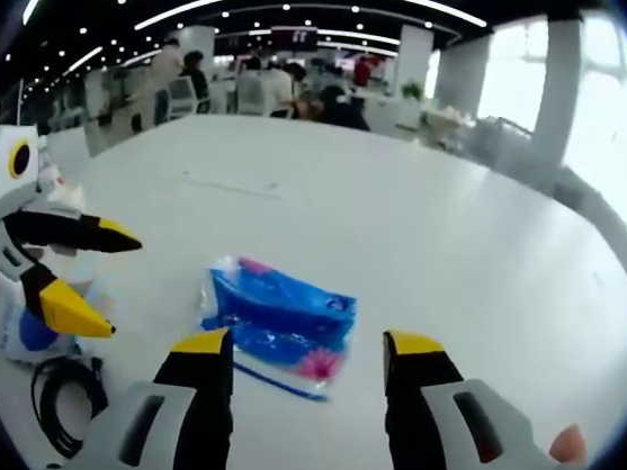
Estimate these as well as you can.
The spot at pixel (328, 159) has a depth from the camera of 22 in.
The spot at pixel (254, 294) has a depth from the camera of 8 in.
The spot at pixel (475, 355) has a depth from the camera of 7 in.
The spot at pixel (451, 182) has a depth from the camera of 22 in.
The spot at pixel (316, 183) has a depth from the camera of 17 in.
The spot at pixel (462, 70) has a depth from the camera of 128 in.
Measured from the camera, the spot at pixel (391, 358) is 3 in away.
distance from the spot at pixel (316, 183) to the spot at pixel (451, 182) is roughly 15 in
